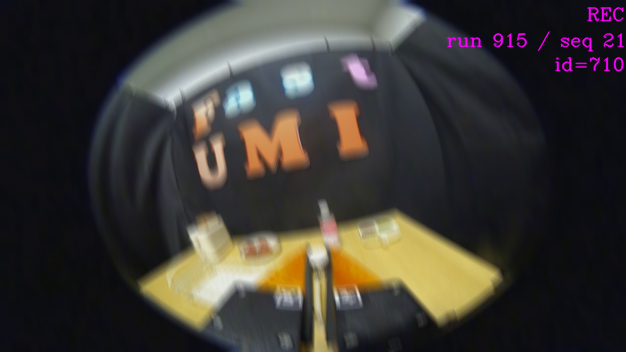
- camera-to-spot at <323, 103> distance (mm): 788
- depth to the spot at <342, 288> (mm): 78
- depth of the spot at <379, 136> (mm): 784
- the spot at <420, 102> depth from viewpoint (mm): 725
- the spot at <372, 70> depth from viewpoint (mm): 742
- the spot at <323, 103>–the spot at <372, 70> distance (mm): 471
